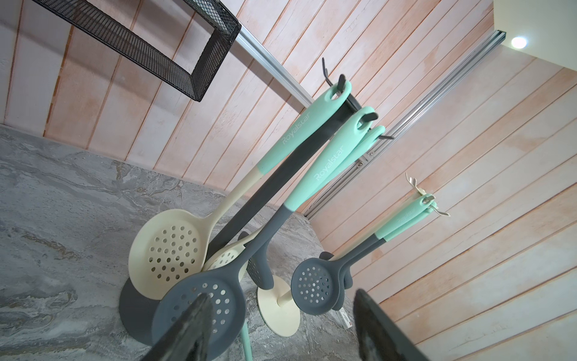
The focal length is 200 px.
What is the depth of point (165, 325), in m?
0.216
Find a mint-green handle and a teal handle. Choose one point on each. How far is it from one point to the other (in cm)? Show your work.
Mint-green handle: at (413, 209), depth ≈ 34.2 cm
Teal handle: at (323, 107), depth ≈ 16.9 cm
Difference in the image plane ≈ 21.3 cm
Depth difference = 34.2 - 16.9 = 17.3 cm
Total distance = √(difference in the image plane² + depth difference²) = √(21.3² + 17.3²) = 27.4 cm
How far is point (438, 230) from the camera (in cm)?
69.5
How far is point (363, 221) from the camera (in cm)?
85.7
